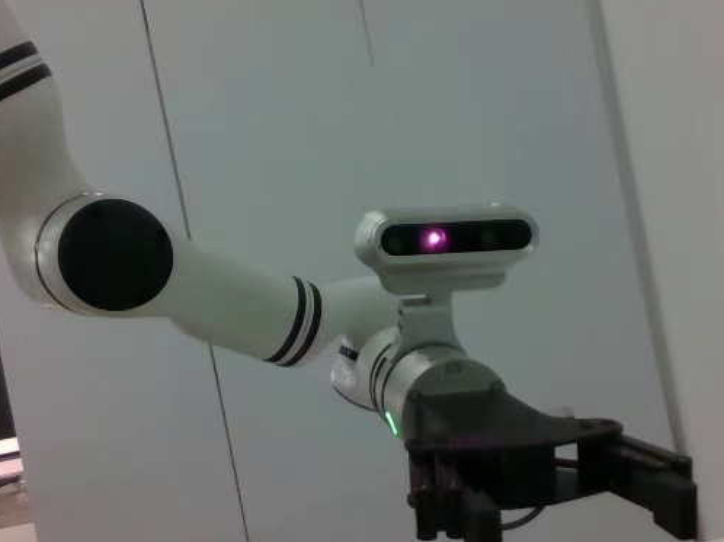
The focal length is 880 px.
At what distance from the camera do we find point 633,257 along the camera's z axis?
4.771ft

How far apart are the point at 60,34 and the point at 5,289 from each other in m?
0.447

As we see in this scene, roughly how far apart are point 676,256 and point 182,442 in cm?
86.3

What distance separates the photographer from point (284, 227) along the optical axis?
4.928 feet

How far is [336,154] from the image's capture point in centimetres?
149.7

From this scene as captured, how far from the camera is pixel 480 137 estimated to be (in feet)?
4.843

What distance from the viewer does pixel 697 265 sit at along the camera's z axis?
1.278 m

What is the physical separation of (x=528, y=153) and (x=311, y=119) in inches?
14.54

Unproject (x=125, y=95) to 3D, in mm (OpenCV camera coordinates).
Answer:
(-403, -300, 1520)

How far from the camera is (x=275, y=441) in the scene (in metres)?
1.501

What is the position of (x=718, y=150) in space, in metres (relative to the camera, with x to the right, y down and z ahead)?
(0.465, -0.157, 1.150)

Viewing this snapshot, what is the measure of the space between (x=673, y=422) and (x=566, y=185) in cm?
42.7

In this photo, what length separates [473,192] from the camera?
1.478 metres

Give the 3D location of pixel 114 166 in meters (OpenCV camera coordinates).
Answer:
(-0.423, -0.179, 1.520)

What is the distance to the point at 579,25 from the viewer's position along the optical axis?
1454 mm

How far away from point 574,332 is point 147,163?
2.551ft

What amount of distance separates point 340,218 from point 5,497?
11.415 feet

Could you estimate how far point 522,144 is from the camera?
1.469 meters
